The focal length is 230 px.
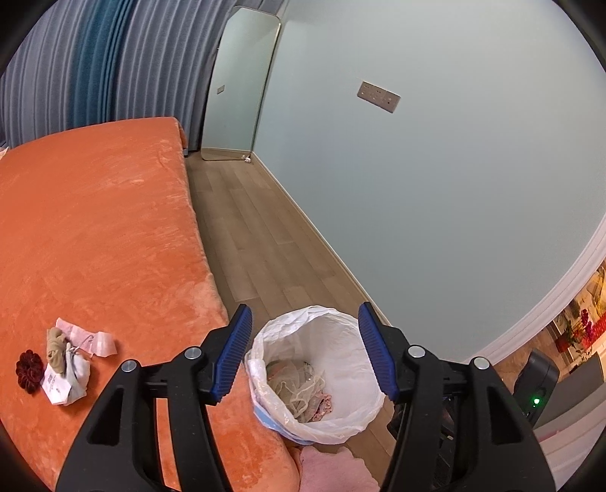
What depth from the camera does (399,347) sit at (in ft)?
0.263

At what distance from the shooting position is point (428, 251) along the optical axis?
0.868 m

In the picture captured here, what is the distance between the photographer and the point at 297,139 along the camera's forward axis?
4.859ft

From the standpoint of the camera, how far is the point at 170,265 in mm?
438

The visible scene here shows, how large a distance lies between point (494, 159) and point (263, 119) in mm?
1801

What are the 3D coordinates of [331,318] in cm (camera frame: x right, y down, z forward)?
(5.7, 14.5, 44.9)

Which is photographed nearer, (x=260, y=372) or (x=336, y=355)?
(x=260, y=372)

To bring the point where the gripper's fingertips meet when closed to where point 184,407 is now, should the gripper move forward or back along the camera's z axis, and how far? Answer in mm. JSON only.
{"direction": "back", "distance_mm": 80}

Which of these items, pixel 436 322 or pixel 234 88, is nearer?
pixel 436 322

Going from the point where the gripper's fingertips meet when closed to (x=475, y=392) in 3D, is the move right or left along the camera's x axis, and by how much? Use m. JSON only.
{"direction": "right", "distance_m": 0.058}

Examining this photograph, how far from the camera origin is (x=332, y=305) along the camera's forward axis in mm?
1144

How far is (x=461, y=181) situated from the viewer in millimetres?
704

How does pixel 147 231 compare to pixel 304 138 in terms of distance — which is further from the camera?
pixel 304 138

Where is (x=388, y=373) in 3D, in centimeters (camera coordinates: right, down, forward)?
(3.1, 4.6, 7.1)

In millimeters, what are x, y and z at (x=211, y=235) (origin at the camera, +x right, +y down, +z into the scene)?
(-511, -58, 1221)

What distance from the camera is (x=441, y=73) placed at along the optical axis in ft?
2.057

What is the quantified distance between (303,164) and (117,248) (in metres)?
1.253

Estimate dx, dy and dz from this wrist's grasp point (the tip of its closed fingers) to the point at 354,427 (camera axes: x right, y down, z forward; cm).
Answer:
(8.2, 25.5, 15.2)

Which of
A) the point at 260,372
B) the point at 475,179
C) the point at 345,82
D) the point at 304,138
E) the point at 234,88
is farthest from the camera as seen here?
the point at 234,88

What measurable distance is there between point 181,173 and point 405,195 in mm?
899

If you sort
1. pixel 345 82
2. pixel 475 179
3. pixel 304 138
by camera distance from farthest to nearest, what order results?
pixel 304 138, pixel 345 82, pixel 475 179

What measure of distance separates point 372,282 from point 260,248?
623 millimetres

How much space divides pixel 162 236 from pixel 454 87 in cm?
110.6

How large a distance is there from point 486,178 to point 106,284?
44.55 inches

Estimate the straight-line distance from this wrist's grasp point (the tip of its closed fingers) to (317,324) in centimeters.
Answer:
34.6

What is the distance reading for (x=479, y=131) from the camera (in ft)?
1.934

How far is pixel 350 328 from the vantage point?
45.1 cm
